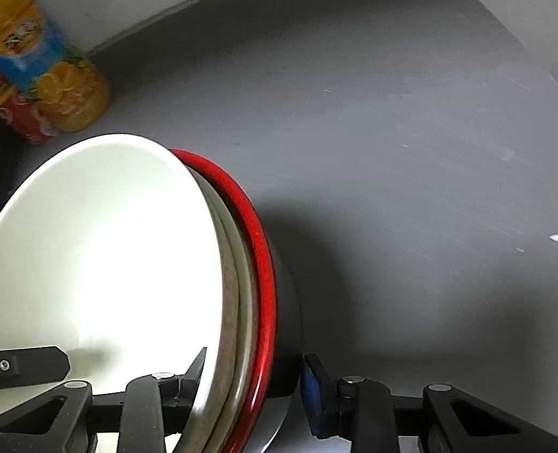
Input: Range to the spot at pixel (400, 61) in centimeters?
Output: It's roughly 31.5 cm from the lens.
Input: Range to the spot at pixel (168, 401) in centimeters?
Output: It's roughly 9.5 cm from the lens.
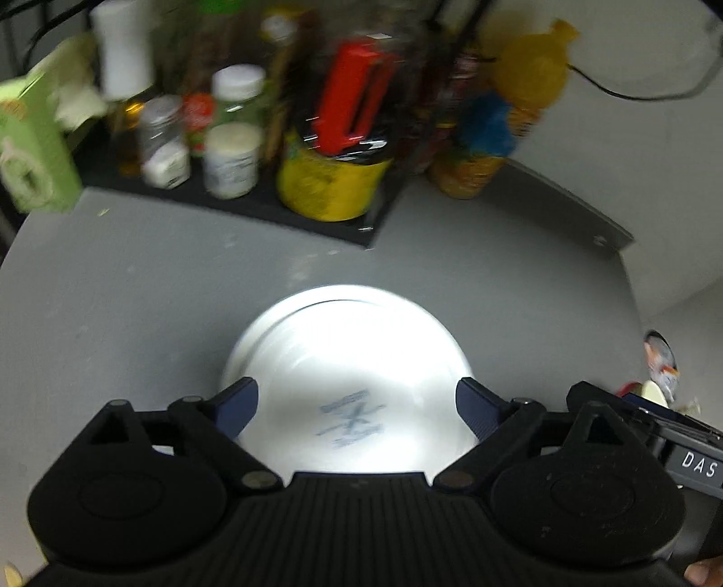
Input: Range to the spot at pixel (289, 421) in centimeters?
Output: It's roughly 24.2 cm from the lens.
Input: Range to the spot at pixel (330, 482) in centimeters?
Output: It's roughly 5.9 cm from the lens.
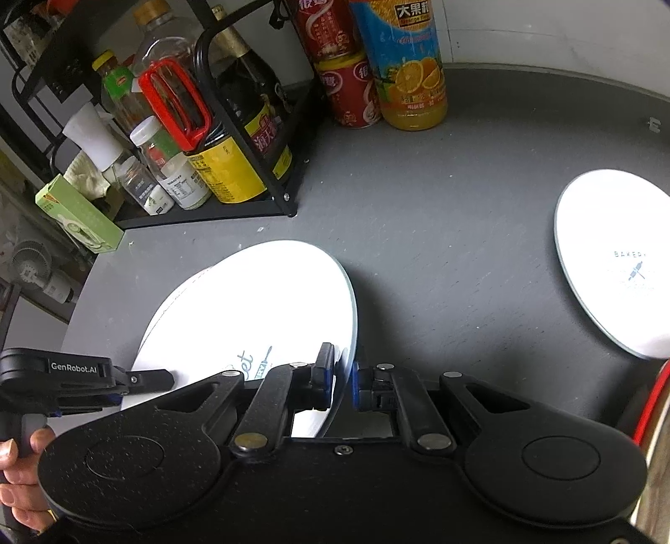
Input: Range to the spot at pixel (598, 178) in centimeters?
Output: It's roughly 19.2 cm from the lens.
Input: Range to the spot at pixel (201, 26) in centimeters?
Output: It's roughly 17.5 cm from the lens.
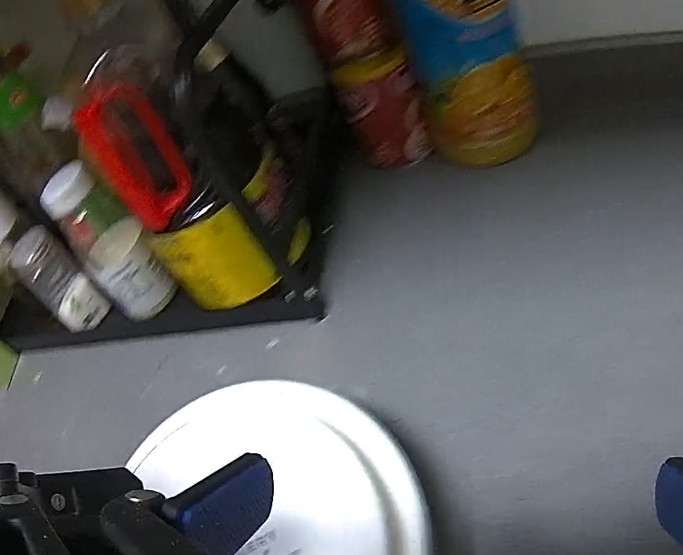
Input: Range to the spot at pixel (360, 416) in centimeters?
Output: It's roughly 30.0 cm from the lens.
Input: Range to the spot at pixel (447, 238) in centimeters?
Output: It's roughly 40.0 cm from the lens.
